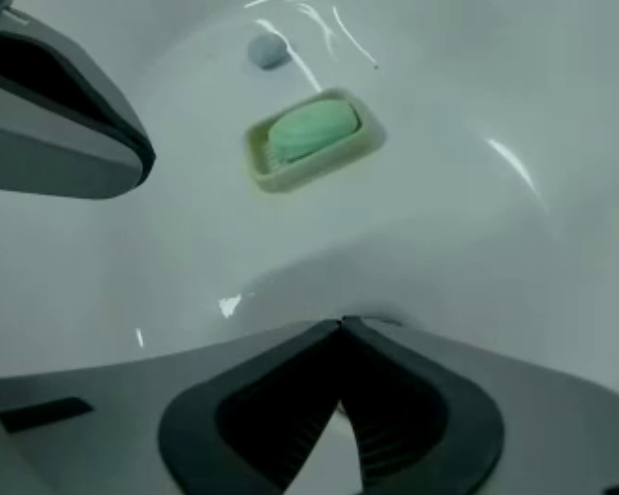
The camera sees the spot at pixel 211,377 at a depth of 8 centimeters.
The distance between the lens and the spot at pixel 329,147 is 24 centimeters.
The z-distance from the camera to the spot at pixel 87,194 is 9 centimeters.
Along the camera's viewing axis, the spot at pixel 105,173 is 9 centimeters out.
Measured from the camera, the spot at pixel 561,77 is 14 centimeters away.
